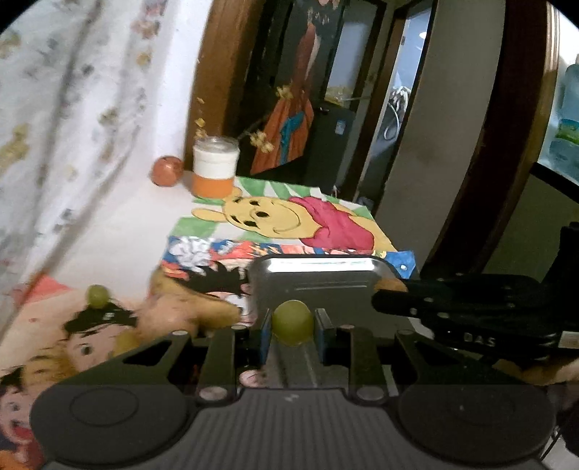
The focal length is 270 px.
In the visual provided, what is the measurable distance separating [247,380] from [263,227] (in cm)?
27.6

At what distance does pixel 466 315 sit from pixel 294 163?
4.261ft

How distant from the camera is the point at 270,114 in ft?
2.71

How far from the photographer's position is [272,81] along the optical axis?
0.73 meters

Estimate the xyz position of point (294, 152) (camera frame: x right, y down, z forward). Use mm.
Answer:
(9, -474, 1236)

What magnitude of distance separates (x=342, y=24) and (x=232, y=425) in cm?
168.5

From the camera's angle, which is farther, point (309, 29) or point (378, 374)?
point (309, 29)

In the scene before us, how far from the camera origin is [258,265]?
33.1 centimetres

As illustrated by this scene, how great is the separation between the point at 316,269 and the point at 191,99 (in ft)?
1.41

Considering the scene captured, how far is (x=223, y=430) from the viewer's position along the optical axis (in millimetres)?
44

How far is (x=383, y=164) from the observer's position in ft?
7.77

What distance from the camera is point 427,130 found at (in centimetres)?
121.0

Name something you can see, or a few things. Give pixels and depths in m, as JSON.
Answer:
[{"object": "green grape", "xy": [292, 323], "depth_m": 0.144}, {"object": "cartoon sheet", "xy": [290, 217], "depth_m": 0.492}, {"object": "steel tray", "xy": [318, 286], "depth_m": 0.333}, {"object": "red apple", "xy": [167, 171], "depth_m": 0.463}]

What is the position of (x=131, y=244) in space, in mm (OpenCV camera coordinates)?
(-218, -8, 316)

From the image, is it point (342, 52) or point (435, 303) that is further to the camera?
point (342, 52)

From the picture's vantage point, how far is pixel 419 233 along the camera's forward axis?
123.9cm

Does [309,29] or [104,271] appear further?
[309,29]

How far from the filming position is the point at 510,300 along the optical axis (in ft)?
0.47
